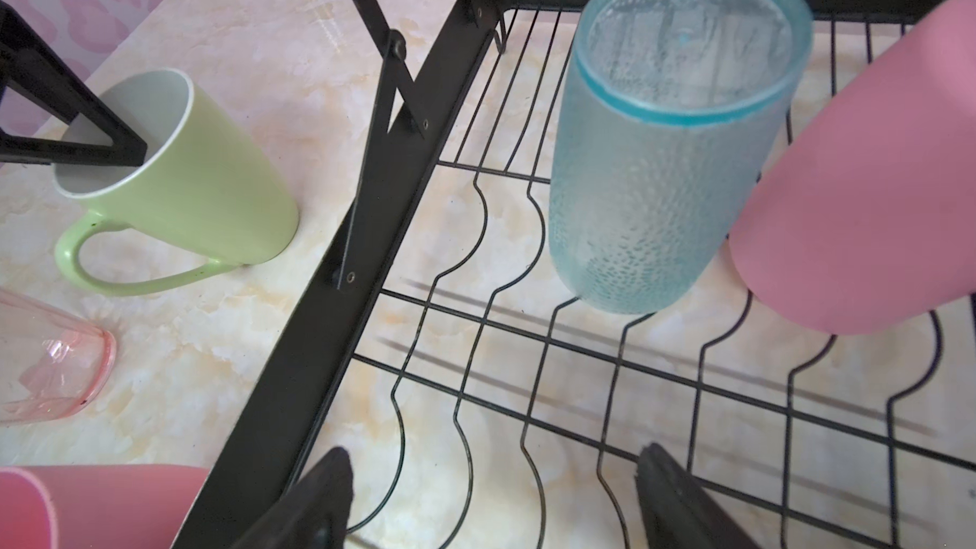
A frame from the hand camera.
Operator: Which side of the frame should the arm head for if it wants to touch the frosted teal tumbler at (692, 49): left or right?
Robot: Right
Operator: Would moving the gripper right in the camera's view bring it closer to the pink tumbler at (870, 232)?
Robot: Yes
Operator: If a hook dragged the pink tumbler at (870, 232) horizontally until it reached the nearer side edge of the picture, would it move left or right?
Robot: Right
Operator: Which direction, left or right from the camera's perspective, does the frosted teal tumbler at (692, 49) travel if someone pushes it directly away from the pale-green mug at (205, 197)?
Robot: Right
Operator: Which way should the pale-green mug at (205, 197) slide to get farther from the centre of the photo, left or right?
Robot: Left
